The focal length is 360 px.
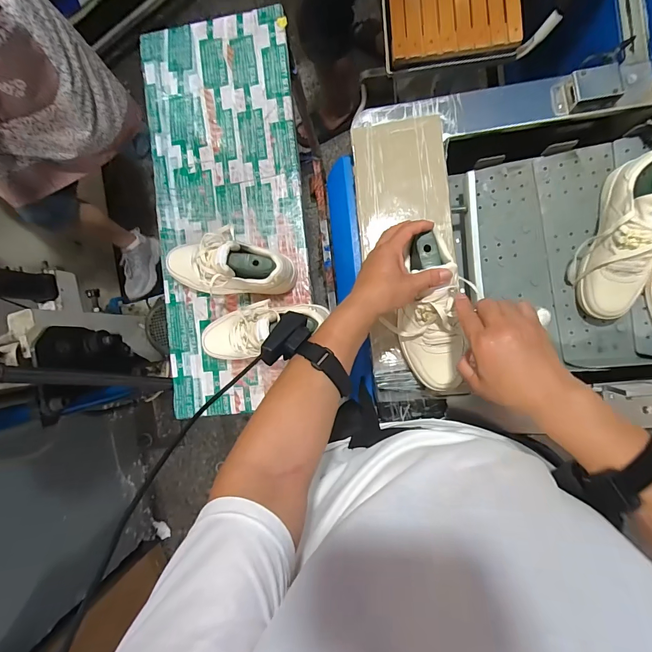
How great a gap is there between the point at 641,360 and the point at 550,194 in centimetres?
32.9

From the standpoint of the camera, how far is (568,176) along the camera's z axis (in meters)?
0.64

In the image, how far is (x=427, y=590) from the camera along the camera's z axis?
0.776ft

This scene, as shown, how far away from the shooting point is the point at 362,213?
2.109ft

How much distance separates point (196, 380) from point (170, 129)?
1.771ft

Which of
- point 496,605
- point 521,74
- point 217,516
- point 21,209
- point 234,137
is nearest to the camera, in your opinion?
point 496,605

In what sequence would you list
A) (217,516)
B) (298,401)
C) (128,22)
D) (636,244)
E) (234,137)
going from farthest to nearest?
(128,22) > (234,137) > (636,244) > (298,401) > (217,516)

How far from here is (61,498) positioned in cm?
124.1

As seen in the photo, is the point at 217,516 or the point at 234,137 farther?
the point at 234,137

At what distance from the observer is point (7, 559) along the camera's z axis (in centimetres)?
117.0

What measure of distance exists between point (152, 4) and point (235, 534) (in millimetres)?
1880

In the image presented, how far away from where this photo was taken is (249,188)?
0.74 m

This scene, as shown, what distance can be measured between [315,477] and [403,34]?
2.951ft

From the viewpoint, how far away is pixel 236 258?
0.64 metres

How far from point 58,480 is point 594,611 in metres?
1.51

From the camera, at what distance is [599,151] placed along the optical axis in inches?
25.06

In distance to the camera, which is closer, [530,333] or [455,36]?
[530,333]

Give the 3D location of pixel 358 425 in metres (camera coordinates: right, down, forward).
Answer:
(0.049, 0.150, 0.539)

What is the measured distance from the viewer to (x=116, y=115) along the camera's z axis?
0.91 m

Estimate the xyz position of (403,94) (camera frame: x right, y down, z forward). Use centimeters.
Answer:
(26.3, -78.6, 121.5)

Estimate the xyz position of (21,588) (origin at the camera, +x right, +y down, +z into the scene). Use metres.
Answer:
(-1.054, 0.908, 1.239)

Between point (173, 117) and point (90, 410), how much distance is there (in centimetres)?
70.5
